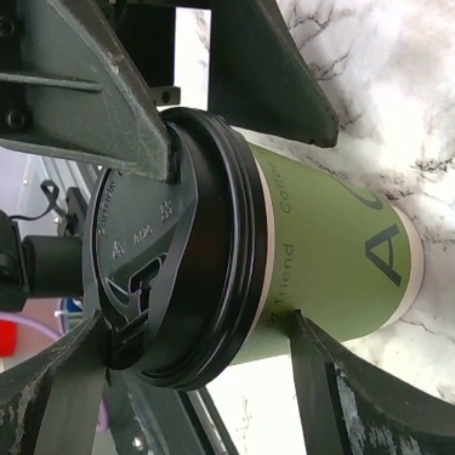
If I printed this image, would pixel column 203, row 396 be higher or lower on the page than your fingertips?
lower

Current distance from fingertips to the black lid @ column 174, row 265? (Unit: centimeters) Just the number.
3.5

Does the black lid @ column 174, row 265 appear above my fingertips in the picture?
yes

